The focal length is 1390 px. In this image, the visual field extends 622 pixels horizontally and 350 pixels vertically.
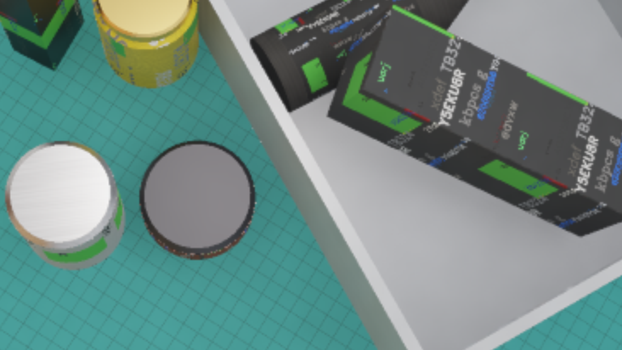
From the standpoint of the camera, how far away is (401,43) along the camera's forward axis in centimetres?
94.8

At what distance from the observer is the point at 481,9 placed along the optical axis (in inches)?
42.95

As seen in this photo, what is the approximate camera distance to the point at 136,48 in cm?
95.7

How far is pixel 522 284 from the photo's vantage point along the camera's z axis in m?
1.05

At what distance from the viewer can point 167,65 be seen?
100.6 centimetres

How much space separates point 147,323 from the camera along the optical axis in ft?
3.36

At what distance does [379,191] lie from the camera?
105.5 cm

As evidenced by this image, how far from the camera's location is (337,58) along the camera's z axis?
39.90 inches

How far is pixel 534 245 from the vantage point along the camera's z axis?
1055 mm
